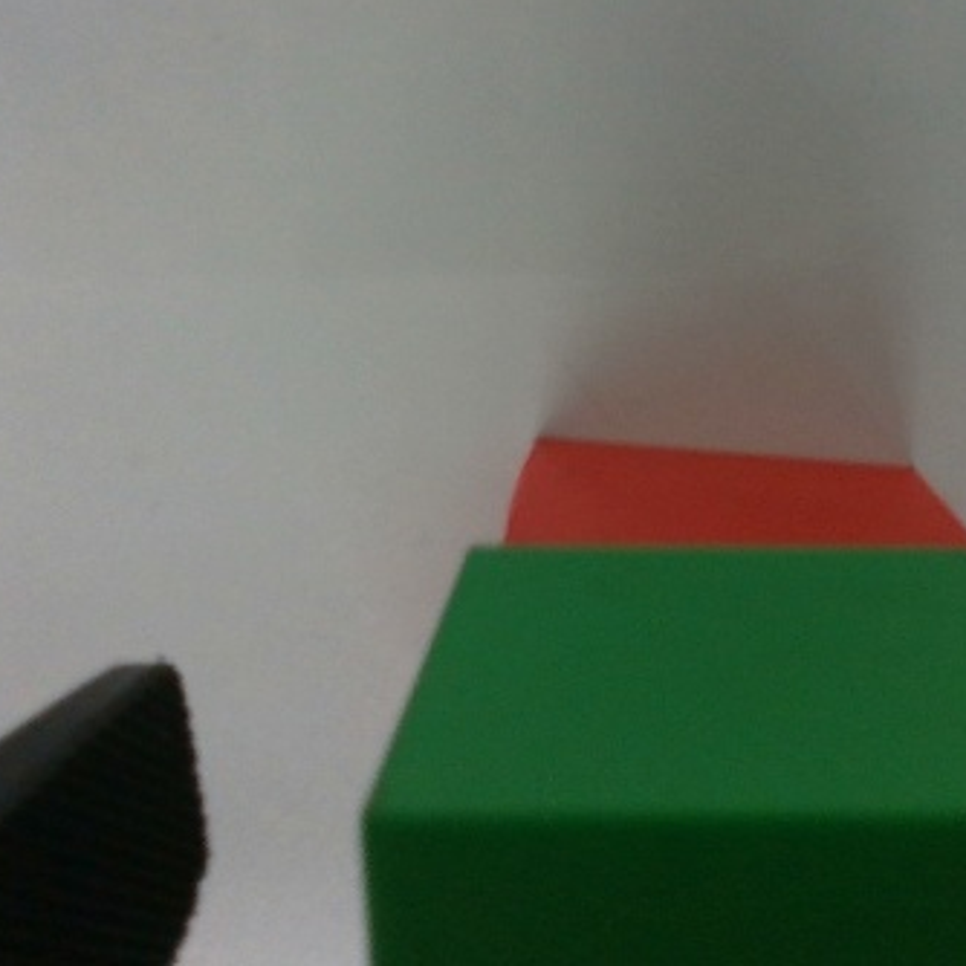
the move, not forward, that aims the claw at the green cube at x=802, y=764? No need to be exact. Say it as you would aloud.
Answer: zero inches right, one inch up
I'm teleoperating. How do I nudge the gripper in its own frame to get to the red cube at x=736, y=493? No need to be exact. Say it as you would aloud.
Answer: zero inches right, zero inches up, two inches forward
From where this photo was taken, how far away is the green cube at x=802, y=764? No need to be exact. Say it as you would aloud.
Answer: three inches
